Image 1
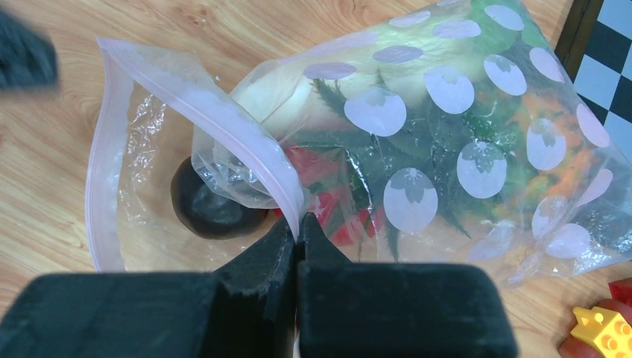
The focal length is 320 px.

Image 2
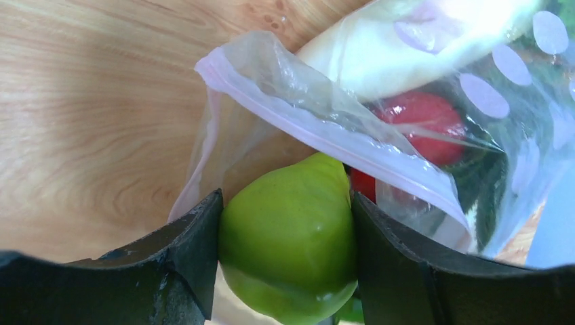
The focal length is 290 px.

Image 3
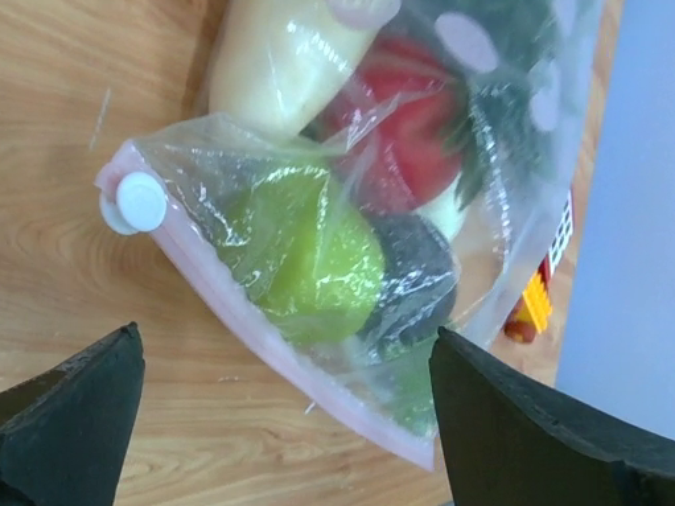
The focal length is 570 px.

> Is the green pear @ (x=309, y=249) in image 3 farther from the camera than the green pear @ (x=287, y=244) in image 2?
yes
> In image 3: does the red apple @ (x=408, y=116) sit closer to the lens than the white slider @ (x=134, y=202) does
no
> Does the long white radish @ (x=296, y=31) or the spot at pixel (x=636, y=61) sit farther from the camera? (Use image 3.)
the spot at pixel (x=636, y=61)
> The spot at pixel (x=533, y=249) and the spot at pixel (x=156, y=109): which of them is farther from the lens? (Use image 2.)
the spot at pixel (x=533, y=249)
